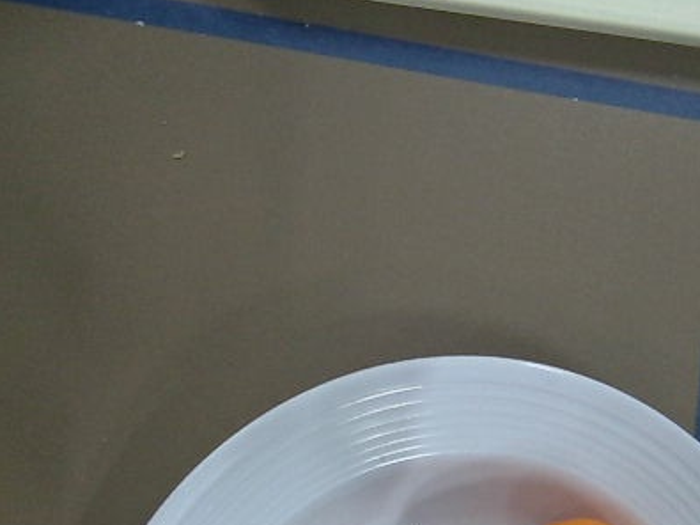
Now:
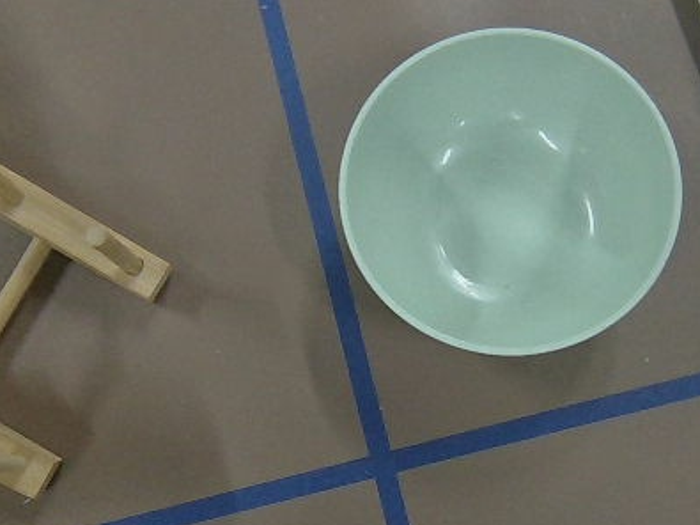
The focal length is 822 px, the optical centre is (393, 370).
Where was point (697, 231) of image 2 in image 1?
out of view
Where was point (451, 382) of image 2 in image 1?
out of view
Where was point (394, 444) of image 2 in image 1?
out of view
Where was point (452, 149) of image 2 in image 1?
out of view
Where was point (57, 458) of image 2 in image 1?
out of view
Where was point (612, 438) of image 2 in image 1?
out of view
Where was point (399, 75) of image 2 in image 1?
out of view
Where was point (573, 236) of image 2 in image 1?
out of view
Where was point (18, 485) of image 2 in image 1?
out of view
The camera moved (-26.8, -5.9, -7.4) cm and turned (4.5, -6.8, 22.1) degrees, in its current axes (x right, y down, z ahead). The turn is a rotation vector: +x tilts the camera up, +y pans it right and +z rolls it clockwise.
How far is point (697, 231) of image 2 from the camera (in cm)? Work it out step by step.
In image 1: out of view, so can't triangulate
Estimated depth ≈ 37.6 cm
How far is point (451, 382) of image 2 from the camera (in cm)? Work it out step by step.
In image 1: out of view, so can't triangulate
Estimated depth ≈ 37.4 cm
